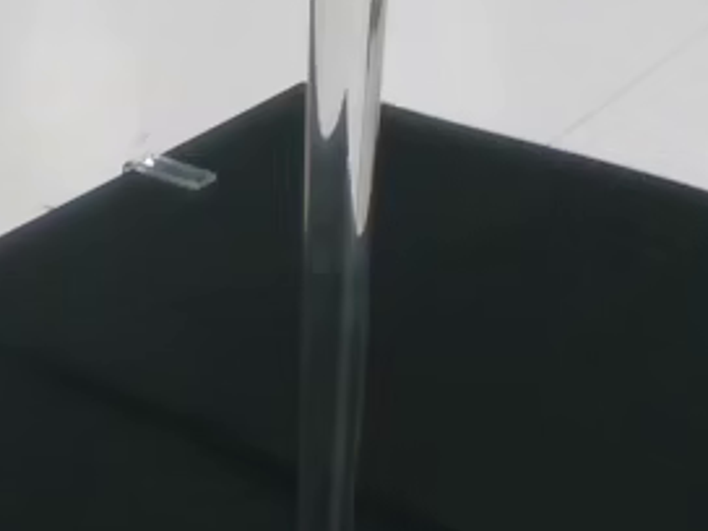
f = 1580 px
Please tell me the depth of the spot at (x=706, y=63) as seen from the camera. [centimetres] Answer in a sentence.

The camera sees the spot at (x=706, y=63) at a depth of 331.3 cm.

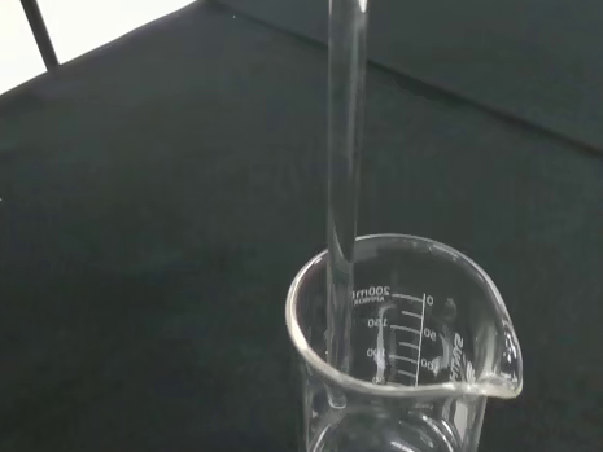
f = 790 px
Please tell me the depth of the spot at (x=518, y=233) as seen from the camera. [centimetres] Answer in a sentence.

The camera sees the spot at (x=518, y=233) at a depth of 41.4 cm.

